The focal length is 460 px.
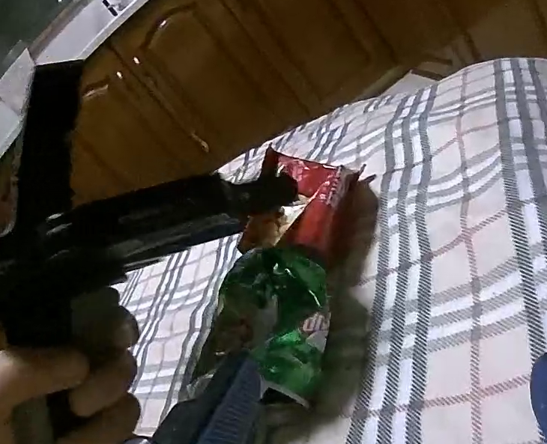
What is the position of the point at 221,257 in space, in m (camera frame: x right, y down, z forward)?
(-0.041, 0.027, 0.362)

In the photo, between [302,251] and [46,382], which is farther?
[302,251]

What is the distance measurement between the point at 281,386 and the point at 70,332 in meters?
0.099

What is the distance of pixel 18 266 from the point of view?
16.5 cm

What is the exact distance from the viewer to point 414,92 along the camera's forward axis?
344mm

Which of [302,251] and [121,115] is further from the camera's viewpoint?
[121,115]

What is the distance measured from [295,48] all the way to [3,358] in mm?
1393

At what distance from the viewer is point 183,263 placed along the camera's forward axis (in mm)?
407

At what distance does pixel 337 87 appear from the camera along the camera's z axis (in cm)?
149.7

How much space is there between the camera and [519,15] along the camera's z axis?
71.6 cm

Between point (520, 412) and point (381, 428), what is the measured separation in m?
0.057

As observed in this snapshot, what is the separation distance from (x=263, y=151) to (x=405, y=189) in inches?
15.84

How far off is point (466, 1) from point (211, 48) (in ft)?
2.604

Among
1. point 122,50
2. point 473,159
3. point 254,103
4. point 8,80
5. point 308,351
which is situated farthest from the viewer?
point 8,80

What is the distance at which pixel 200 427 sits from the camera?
8.9cm

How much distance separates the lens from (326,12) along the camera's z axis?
1.375 metres

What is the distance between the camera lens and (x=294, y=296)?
21.5 centimetres

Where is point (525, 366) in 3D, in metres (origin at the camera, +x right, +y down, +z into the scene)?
(0.087, 0.052, 0.140)

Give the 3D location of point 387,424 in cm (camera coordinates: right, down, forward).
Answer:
(4.2, 8.1, 16.8)

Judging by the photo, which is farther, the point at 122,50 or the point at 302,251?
the point at 122,50

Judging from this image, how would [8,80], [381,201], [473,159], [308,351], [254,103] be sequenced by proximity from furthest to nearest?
[8,80] > [254,103] > [381,201] > [473,159] > [308,351]

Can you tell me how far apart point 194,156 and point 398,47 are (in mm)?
753

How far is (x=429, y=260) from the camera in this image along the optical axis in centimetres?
21.1
